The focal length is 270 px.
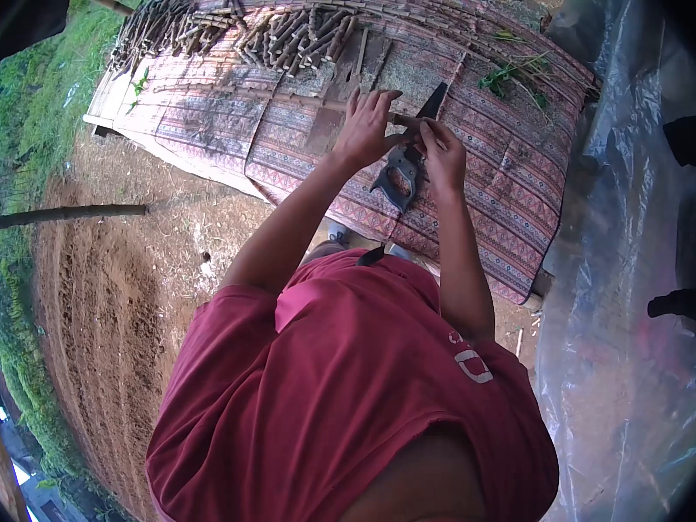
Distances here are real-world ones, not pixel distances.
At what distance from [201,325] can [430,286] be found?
1.301ft

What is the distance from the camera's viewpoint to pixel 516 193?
583mm

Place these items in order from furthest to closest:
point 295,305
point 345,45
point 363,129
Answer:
point 345,45 > point 295,305 > point 363,129

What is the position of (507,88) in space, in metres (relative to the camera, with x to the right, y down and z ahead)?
(0.444, -0.477, 0.527)

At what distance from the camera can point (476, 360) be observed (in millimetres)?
273

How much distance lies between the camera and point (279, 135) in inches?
26.35

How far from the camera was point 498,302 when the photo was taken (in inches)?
50.55

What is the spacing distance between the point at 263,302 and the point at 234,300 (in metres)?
0.035

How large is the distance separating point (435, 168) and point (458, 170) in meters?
0.038

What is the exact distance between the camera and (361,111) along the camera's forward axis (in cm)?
37.9

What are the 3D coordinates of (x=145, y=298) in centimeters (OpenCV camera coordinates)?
(-160.9, 29.3, 167.4)

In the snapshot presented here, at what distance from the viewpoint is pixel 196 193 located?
1.511 meters

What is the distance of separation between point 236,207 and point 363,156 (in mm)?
1306

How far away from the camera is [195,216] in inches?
60.52

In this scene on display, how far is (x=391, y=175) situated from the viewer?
626 mm

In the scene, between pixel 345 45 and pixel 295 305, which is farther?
pixel 345 45

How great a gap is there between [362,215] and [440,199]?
287mm

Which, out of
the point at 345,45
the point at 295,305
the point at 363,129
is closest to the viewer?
the point at 363,129

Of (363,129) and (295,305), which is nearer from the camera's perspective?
(363,129)

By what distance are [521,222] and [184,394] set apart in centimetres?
75.3

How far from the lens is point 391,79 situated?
58.4 centimetres

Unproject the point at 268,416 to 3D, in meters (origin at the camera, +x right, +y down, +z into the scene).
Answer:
(-0.058, 0.114, 0.167)
